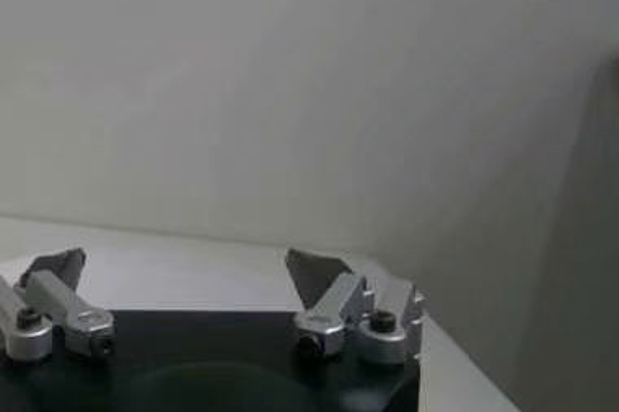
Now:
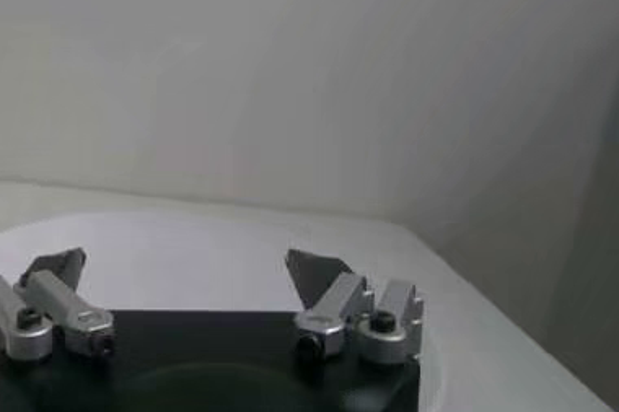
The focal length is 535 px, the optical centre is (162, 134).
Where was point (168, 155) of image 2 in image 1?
[143, 190]
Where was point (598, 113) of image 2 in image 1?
[561, 150]
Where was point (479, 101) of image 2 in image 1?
[447, 138]
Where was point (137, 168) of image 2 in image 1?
[113, 202]
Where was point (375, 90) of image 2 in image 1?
[346, 127]
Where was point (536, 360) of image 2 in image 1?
[494, 403]
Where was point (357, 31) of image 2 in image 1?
[328, 70]
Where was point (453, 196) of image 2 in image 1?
[424, 231]
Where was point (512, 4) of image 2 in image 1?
[476, 44]
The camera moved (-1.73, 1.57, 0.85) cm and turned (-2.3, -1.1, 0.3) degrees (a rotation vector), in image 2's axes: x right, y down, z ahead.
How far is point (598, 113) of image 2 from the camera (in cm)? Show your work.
Match in image 1: (561, 150)
Lens distortion: small
Corrected for the turn = (561, 150) rotated by (2.3, 1.1, -0.3) degrees = (577, 126)
Shift in x = 577 − 598 = -21 px
Pixels from centre = 577 − 162 = 415 px
Depth = (focal length × move right − pixels from centre × move ahead) / shift = (535 × (-1.73) − 415 × 0.85) / (-21) = (-925.55 − 352.75) / (-21) = -1278.3 / (-21) = 60.9 cm
